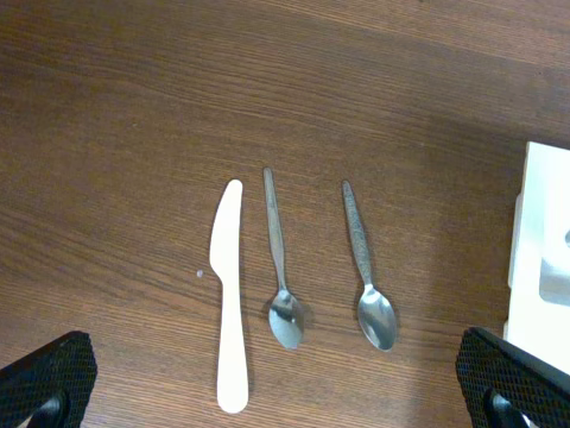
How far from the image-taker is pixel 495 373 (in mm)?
81

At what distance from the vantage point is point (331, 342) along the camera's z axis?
295 millimetres

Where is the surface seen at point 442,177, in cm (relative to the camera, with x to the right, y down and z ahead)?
(13.3, -3.1, 32.6)

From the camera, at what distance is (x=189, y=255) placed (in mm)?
301

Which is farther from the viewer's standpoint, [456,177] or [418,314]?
[456,177]

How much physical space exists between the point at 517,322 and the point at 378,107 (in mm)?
197

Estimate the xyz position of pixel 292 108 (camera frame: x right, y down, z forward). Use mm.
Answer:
(6, -90, 330)

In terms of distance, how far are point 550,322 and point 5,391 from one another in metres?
0.357

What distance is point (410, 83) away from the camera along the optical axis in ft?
1.121

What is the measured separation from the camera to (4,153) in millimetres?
308

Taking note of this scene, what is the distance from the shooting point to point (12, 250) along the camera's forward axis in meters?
0.294

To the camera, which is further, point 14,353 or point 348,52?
point 348,52

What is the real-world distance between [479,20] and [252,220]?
0.282 metres

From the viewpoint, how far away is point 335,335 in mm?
296

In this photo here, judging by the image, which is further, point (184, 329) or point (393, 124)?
point (393, 124)

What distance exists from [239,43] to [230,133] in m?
0.085

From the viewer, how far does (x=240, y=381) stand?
285 millimetres

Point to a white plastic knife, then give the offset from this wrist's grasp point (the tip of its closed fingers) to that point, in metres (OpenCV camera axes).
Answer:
(233, 296), offset (-0.037, 0.029, 0.201)
